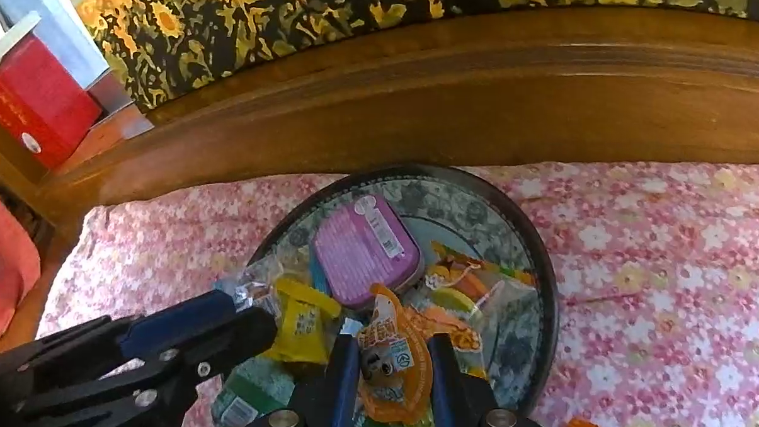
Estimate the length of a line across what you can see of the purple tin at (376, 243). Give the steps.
Actual size ≈ 4.9 cm
Endpoints: (322, 269), (407, 229)
Size in the image = √((407 - 322)² + (269 - 229)²) = 94 px
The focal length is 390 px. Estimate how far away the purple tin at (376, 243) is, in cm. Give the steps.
Depth = focal length × actual size / size in the image = 390 × 4.9 / 94 = 20.3 cm
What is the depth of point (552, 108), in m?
0.16
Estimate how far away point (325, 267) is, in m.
0.20
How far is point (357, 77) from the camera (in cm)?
18.1
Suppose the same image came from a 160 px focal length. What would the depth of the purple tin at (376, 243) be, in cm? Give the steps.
Depth = focal length × actual size / size in the image = 160 × 4.9 / 94 = 8.3 cm
